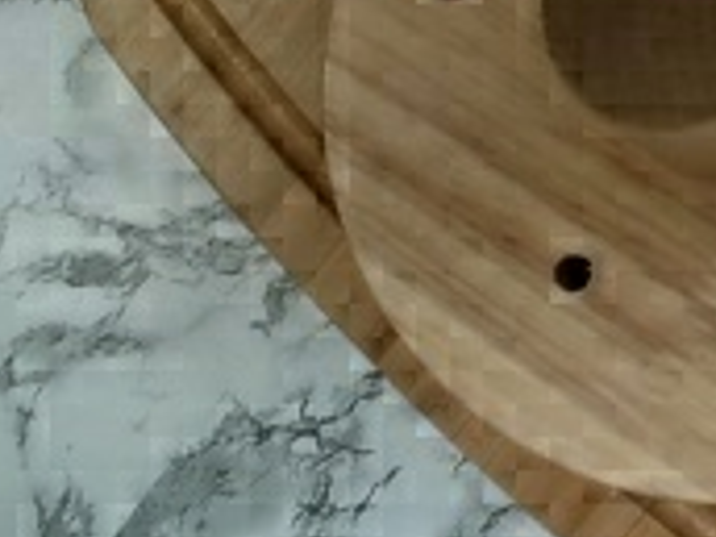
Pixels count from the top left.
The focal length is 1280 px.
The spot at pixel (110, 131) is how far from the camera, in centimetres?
Around 30.0 cm
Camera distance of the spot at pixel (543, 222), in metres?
Around 0.222 m
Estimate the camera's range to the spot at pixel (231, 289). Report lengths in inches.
Around 11.4 in
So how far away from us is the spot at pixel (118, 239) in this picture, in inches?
Around 11.8 in
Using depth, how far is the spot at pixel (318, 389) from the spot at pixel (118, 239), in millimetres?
Around 58 mm
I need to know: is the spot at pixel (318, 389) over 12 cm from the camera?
Yep
